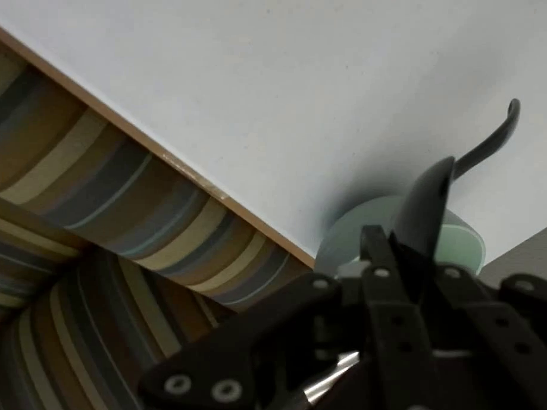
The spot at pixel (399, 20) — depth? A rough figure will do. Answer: approximately 28 centimeters
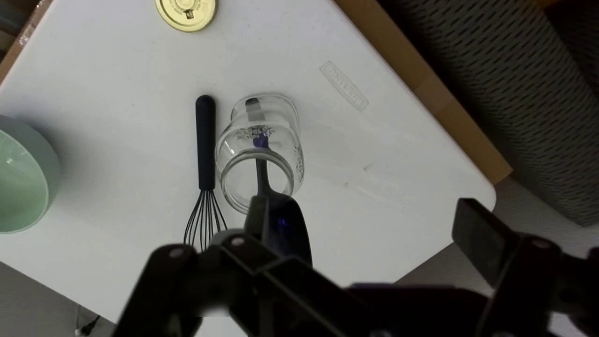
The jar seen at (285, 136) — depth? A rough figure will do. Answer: approximately 31 centimeters
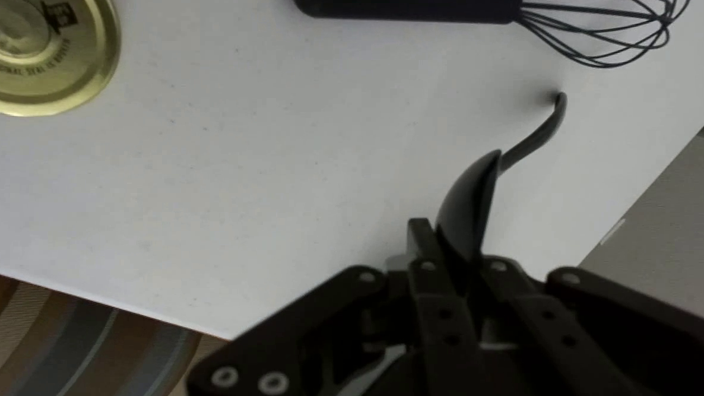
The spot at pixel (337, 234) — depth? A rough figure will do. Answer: approximately 29 centimeters
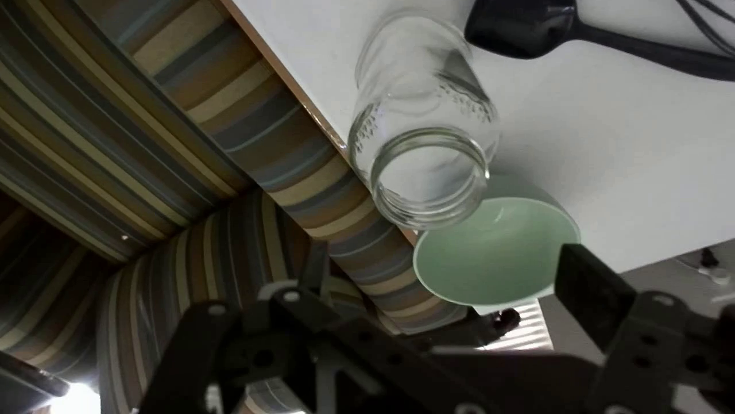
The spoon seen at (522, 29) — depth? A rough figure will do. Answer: approximately 30 centimeters
